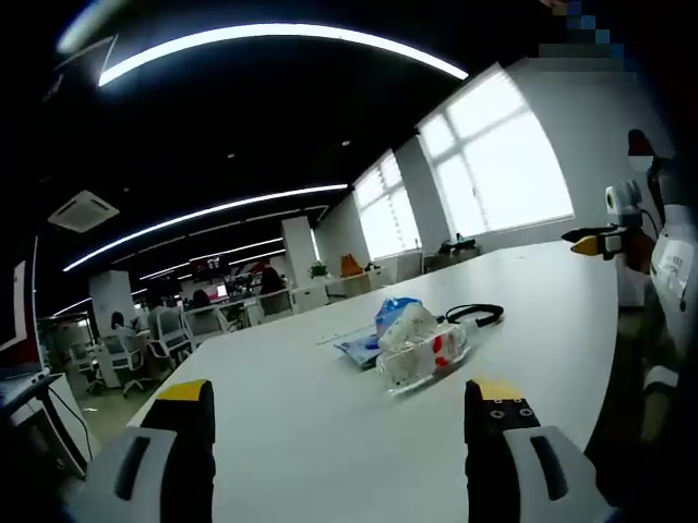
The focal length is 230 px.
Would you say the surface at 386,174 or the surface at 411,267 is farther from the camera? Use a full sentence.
Comparing how far the surface at 386,174 and the surface at 411,267 are from the camera, the farther is the surface at 386,174.
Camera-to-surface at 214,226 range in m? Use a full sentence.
The distance between the lens and the surface at 214,226 is 4.65 m.
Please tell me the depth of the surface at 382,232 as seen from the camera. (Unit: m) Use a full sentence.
From the look of it, the surface at 382,232 is 4.53 m from the camera.
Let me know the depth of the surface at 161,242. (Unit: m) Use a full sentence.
From the look of it, the surface at 161,242 is 4.07 m from the camera.
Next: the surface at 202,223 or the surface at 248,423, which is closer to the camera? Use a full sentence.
The nearer to the camera, of the surface at 202,223 and the surface at 248,423, is the surface at 248,423.
